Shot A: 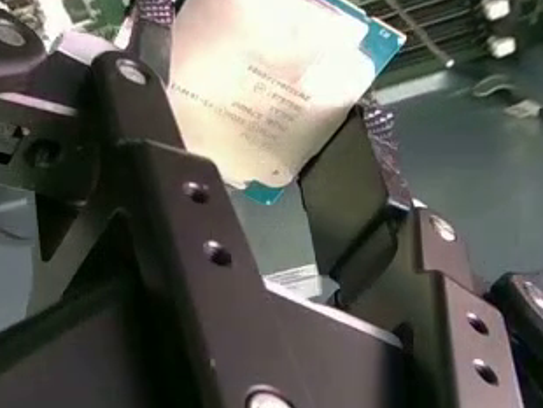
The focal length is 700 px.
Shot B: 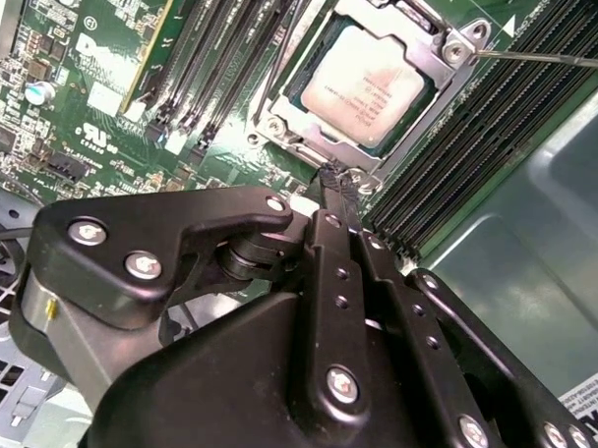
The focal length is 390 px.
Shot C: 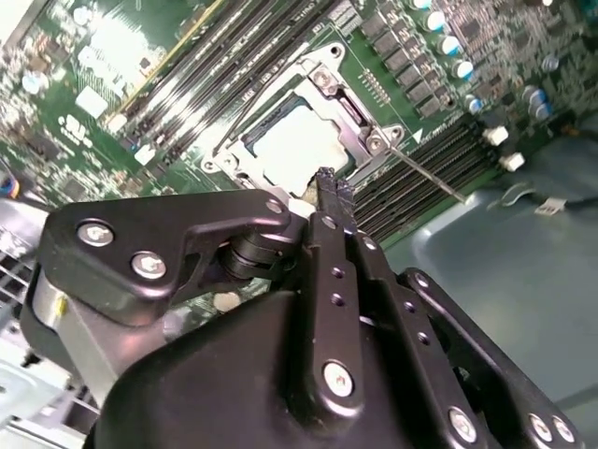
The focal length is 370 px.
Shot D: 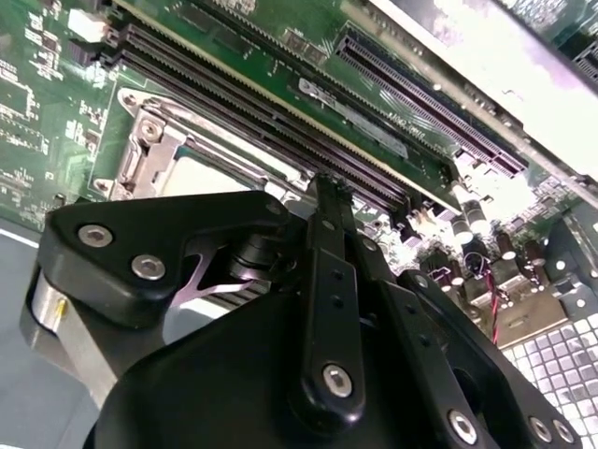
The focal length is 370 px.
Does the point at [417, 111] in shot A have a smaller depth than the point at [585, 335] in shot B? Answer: no
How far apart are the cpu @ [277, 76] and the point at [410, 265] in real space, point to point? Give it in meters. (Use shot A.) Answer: 0.05 metres
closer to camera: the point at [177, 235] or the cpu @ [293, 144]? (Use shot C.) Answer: the point at [177, 235]
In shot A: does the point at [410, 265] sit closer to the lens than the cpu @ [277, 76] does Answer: yes
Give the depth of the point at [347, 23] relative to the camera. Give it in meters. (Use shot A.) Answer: 0.14 metres
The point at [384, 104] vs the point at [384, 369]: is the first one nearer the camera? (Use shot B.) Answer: no
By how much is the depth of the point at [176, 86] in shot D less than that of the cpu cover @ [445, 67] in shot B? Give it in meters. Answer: 0.02 metres
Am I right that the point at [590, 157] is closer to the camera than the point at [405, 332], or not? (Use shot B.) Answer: no
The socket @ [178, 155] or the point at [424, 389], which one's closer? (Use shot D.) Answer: the point at [424, 389]
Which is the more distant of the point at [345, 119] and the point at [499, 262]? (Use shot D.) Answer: the point at [499, 262]
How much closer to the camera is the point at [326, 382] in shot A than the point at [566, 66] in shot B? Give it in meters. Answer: 0.09 metres
